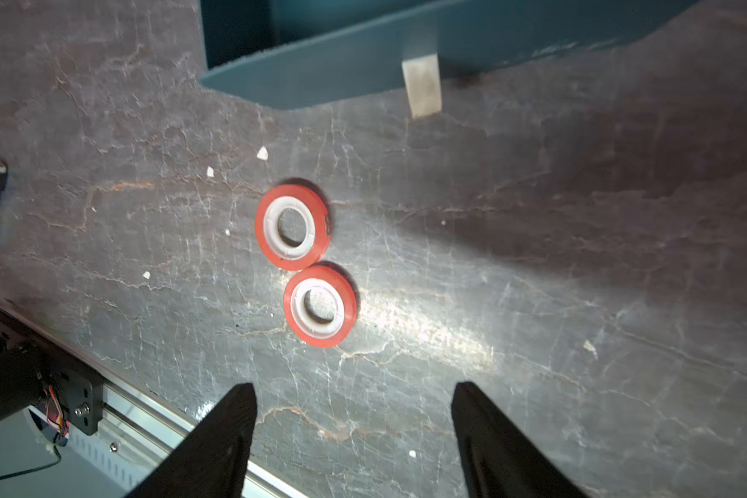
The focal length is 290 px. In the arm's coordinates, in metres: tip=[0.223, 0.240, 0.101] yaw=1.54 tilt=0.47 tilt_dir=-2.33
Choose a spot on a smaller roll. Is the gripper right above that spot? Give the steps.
Smaller roll: at (322, 334)
Spot straight below the gripper: (403, 303)
Error right in the image ~ -0.053 m
Error up in the image ~ -0.027 m
Image right, in the arm's axes = (cos(yaw), sin(yaw)) = (cos(1.54), sin(1.54)) = (0.031, 1.000)
Image up, in the arm's axes = (-sin(yaw), cos(yaw)) = (-1.000, 0.031)
Move = error right * image right + error up * image up = -0.053 * (0.031, 1.000) + (-0.027) * (-1.000, 0.031) = (0.025, -0.054) m
Target = tip + move = (0.223, 0.240) + (0.025, -0.054) = (0.248, 0.186) m
Distance to move = sqrt(0.025**2 + (-0.054)**2) = 0.060 m
Lined up (within 0.02 m)? 0.060 >= 0.02, so no
